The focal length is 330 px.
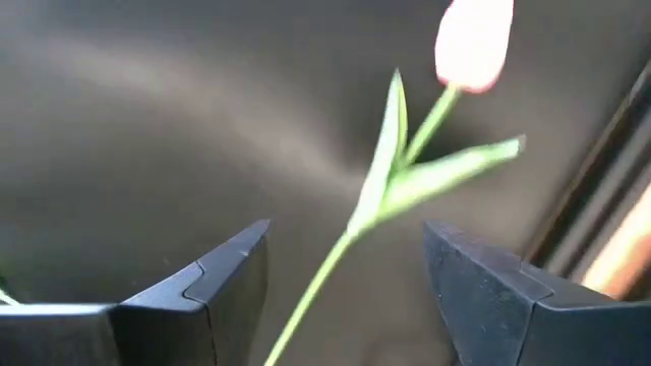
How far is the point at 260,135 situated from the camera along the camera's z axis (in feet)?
0.754

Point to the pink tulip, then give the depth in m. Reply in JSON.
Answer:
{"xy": [473, 46], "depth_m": 0.169}

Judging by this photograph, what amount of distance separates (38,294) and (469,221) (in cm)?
40.8

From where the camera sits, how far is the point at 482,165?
0.616 ft

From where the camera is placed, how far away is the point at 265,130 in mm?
228

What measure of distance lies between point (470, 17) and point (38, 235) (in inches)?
15.72

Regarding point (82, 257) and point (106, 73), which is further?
point (82, 257)

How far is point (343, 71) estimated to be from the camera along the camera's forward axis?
0.206 meters

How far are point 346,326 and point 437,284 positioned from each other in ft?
0.561

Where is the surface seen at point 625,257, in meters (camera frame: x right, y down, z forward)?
(0.165, 0.043, 0.179)

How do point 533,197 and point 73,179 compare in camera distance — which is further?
point 73,179

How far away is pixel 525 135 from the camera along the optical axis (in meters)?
0.187

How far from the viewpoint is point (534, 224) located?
0.195 meters

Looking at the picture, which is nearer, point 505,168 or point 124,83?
point 505,168

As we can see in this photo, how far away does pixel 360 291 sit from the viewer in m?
0.236

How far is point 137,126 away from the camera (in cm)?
25.5

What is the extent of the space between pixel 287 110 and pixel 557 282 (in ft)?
0.601

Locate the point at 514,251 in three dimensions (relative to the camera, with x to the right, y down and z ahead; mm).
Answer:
(117, 44, 201)
